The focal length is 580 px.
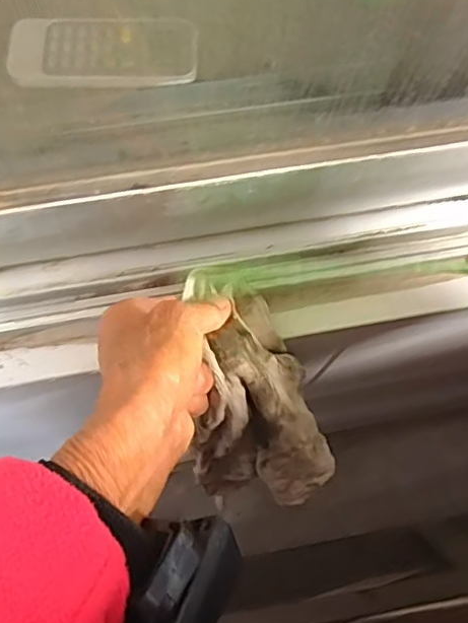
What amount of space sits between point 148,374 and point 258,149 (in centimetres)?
13.8

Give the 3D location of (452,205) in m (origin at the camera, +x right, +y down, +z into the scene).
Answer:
(0.150, -0.073, 0.401)

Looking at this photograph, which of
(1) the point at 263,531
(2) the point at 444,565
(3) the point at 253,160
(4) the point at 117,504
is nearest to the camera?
(4) the point at 117,504

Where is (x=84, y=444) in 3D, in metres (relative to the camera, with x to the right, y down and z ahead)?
(-0.062, 0.055, 0.239)

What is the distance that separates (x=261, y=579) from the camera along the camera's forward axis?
3.584ft

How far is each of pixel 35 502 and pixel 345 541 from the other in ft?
3.218

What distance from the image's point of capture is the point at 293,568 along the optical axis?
1.094 metres

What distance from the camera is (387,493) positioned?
1.253 m

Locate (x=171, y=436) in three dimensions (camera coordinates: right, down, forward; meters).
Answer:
(-0.029, 0.056, 0.264)

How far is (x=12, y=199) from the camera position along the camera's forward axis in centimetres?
29.7

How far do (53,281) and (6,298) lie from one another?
30mm

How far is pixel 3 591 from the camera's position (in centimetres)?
19.4

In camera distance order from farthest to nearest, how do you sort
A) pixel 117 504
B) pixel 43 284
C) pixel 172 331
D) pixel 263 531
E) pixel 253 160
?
pixel 263 531, pixel 43 284, pixel 253 160, pixel 172 331, pixel 117 504

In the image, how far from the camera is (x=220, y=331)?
33.2cm

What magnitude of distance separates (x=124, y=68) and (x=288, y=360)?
0.235m

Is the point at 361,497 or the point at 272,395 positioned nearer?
the point at 272,395

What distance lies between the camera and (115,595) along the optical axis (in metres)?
0.212

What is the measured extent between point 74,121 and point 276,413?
0.242 meters

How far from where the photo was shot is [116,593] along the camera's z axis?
21.2cm

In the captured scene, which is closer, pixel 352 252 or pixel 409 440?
pixel 352 252

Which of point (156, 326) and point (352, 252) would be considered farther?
point (352, 252)

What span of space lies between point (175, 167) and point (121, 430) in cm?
14.2

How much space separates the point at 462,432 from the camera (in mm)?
1406
